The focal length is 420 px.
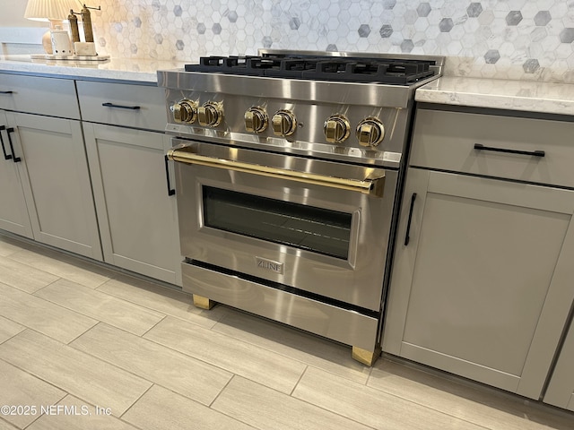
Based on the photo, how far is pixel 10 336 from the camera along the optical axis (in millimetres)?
1584

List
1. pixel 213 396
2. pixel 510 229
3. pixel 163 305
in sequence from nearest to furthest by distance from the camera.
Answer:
pixel 510 229 → pixel 213 396 → pixel 163 305

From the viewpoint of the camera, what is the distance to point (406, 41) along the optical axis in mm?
1639

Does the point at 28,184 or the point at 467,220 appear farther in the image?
the point at 28,184

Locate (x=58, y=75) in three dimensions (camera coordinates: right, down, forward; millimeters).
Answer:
(-900, -550, 1643)

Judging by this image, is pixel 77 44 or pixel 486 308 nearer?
pixel 486 308

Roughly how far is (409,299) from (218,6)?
1.54m

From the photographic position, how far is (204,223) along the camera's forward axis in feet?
5.08

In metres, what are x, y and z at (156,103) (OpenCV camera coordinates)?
(-0.46, -0.40, 1.48)

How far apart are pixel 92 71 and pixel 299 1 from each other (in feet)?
2.89

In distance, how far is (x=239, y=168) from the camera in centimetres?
134

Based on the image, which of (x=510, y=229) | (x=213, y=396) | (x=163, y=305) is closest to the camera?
(x=510, y=229)

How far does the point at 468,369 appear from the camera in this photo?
132 centimetres

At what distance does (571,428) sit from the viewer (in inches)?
49.6

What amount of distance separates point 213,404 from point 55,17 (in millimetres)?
1962

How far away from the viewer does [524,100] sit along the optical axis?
3.28 ft

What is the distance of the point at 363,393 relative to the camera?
54.2 inches

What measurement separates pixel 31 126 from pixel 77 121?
294 millimetres

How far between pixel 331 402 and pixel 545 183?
2.96ft

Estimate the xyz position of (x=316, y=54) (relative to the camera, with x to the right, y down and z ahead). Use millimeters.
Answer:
(124, -683, 1769)

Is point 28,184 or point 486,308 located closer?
point 486,308

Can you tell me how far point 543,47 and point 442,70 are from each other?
1.10 feet

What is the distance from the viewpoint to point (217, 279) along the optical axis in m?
1.62
